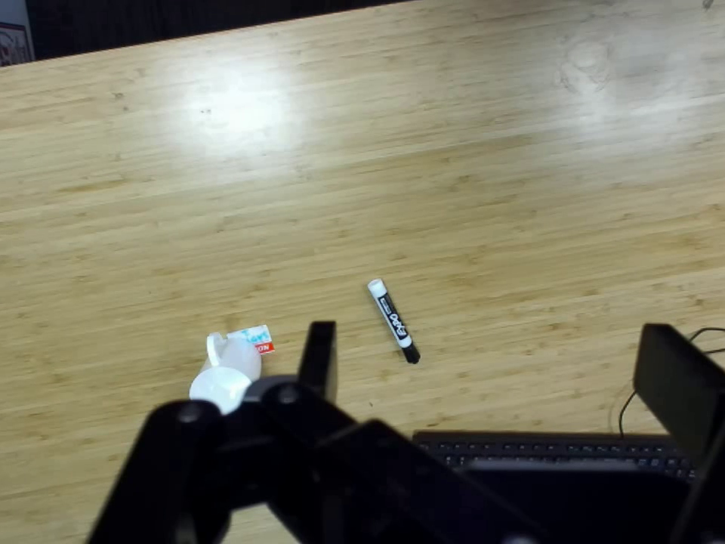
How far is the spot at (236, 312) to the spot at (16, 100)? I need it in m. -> About 0.316 meters, straight-line.
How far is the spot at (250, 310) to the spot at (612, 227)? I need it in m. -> About 0.448 meters, straight-line.
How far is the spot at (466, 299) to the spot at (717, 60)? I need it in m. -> About 0.385 meters, straight-line.
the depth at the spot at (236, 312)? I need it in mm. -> About 677 millimeters from the camera.
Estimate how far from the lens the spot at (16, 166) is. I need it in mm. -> Roughly 612 millimeters from the viewpoint.
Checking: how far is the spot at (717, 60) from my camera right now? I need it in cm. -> Maybe 59.8 centimeters.
